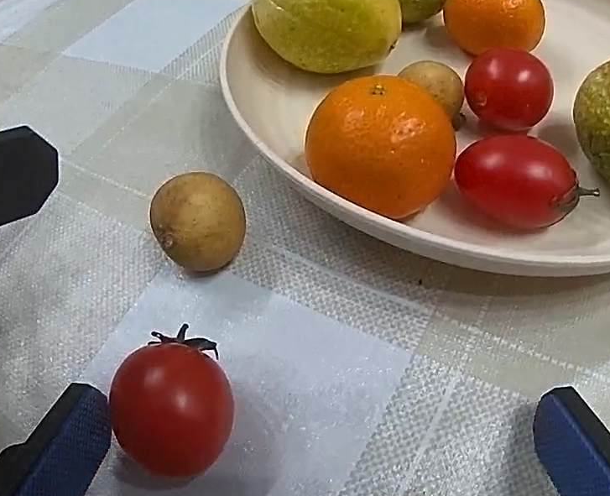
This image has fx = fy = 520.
I'd like to know the distance between pixel x=604, y=72 and pixel x=408, y=333. I need it in mm. No need to be exact. Just the number. 103
I'd like to know the distance between pixel x=560, y=147 and pixel x=531, y=231. I need it in mm. No need to be exact. Just the number. 44
I'd like to know the distance between pixel x=420, y=190 and pixel x=40, y=102. I need it in mm. No need to be exact. Just the number. 199
How far is pixel x=408, y=333 from me, looking through this camera (mm)? No need to be exact. Just the number. 137
From where this photo was taken, how far away is pixel x=40, y=102 (mm)? No need to be exact. Just the number. 231
